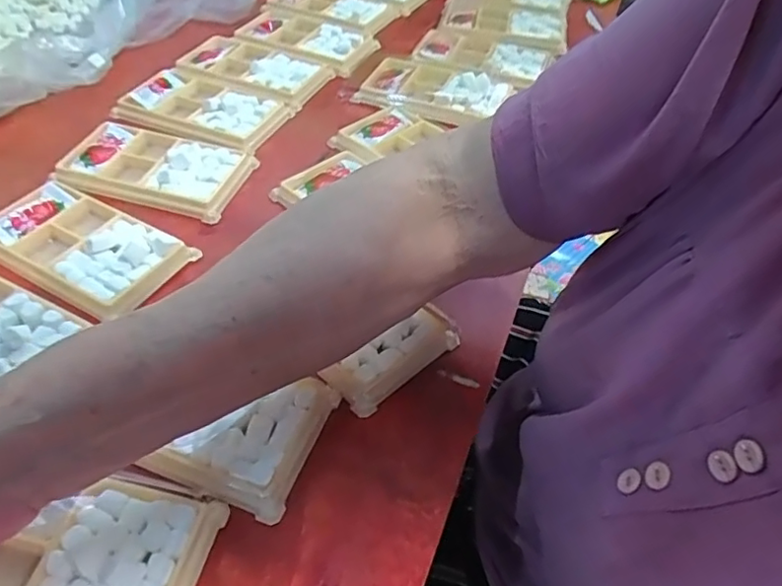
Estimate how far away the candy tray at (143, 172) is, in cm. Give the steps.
Edge pixels: (73, 148), (237, 192)
Physical size ~ 12.9 cm
Size in the image = sqrt((237 - 73)**2 + (192 - 148)**2) = 170 px
Focal length ~ 590 px
Distance = focal length * physical size / size in the image = 590 * 12.9 / 170 = 44.8 cm
